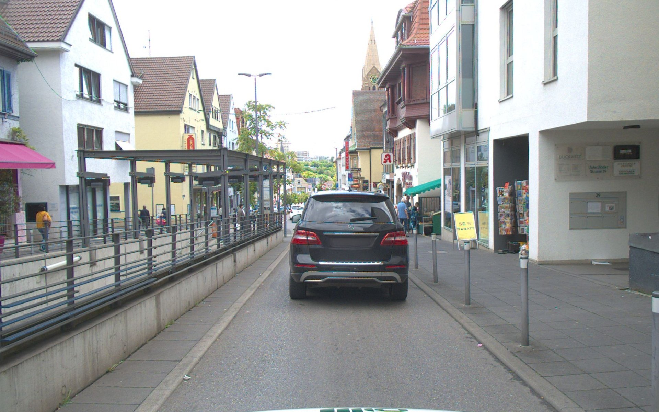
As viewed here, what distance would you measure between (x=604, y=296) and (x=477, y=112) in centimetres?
960

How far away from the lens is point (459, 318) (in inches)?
296

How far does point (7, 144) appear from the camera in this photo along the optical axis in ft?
67.5

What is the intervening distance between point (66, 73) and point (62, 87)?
804 mm

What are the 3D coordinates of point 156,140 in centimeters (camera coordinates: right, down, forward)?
(-1441, -479, 4475)

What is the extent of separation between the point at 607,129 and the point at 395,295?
707 centimetres

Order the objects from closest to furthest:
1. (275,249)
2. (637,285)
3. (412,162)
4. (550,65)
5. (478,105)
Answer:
(637,285) → (550,65) → (478,105) → (275,249) → (412,162)

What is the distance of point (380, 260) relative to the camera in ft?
26.6

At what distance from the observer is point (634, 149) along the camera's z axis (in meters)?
12.5

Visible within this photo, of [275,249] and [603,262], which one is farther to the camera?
[275,249]

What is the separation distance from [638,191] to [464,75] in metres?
6.53

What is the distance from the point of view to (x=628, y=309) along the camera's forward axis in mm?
7374

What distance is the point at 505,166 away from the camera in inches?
622

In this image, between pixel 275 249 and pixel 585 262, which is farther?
pixel 275 249

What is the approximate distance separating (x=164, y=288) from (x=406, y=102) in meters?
23.4

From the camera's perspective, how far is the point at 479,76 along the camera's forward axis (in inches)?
672

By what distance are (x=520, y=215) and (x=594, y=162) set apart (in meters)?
3.21

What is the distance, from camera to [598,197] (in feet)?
41.4

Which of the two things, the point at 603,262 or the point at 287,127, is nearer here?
the point at 603,262

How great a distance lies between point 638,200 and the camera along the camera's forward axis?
499 inches

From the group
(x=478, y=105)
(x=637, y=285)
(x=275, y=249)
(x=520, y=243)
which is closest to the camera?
(x=637, y=285)

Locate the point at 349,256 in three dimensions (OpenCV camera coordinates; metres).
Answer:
(0.21, 0.75, 8.13)

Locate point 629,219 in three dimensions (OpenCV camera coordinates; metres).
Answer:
(6.74, 0.37, 12.68)
